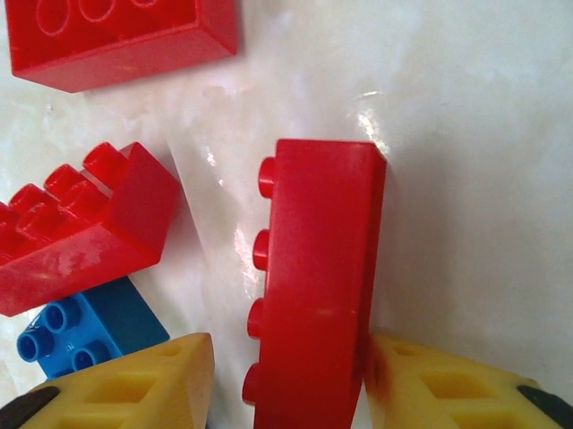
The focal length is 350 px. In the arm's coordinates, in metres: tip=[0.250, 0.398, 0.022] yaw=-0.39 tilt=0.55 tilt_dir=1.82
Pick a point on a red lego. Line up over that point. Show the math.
Red lego: at (74, 236)
Going straight down, the gripper lands at: (289, 351)
Offset right in the image ~ -0.045 m
Offset up in the image ~ 0.031 m
Image right, in the arm's axes = (cos(yaw), sin(yaw)) = (cos(-0.39), sin(-0.39)) = (0.925, -0.380)
Image up, in the arm's axes = (-sin(yaw), cos(yaw)) = (0.380, 0.925)
Move = offset right * image right + offset up * image up = -0.045 * (0.925, -0.380) + 0.031 * (0.380, 0.925) = (-0.030, 0.046) m
New position = tip + move = (0.250, 0.398) + (-0.030, 0.046) = (0.220, 0.444) m
Distance to move = sqrt((-0.030)**2 + 0.046**2) = 0.055 m
Lined up before moving (within 0.02 m)? 0.055 >= 0.02, so no
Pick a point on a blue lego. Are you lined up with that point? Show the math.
Blue lego: at (106, 322)
Going straight down, the gripper lands at: (289, 351)
Offset right in the image ~ -0.055 m
Offset up in the image ~ 0.004 m
Image right, in the arm's axes = (cos(yaw), sin(yaw)) = (cos(-0.39), sin(-0.39)) = (0.925, -0.380)
Image up, in the arm's axes = (-sin(yaw), cos(yaw)) = (0.380, 0.925)
Move = offset right * image right + offset up * image up = -0.055 * (0.925, -0.380) + 0.004 * (0.380, 0.925) = (-0.049, 0.025) m
New position = tip + move = (0.250, 0.398) + (-0.049, 0.025) = (0.201, 0.423) m
Distance to move = sqrt((-0.049)**2 + 0.025**2) = 0.055 m
Lined up (within 0.02 m)? 0.055 >= 0.02, so no
